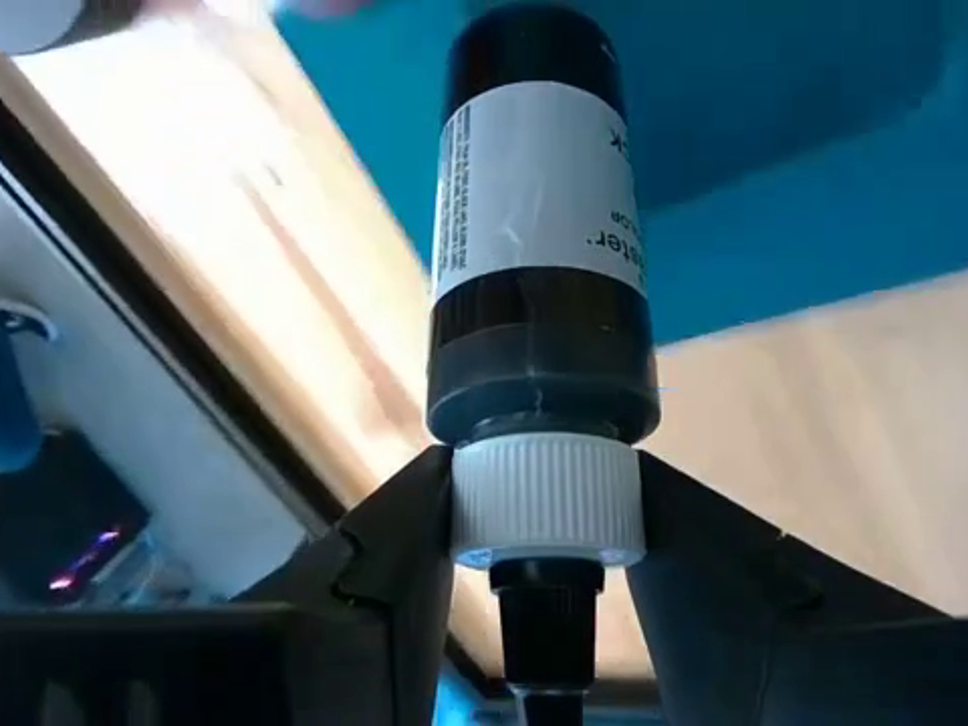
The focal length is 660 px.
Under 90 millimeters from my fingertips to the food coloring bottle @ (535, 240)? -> yes
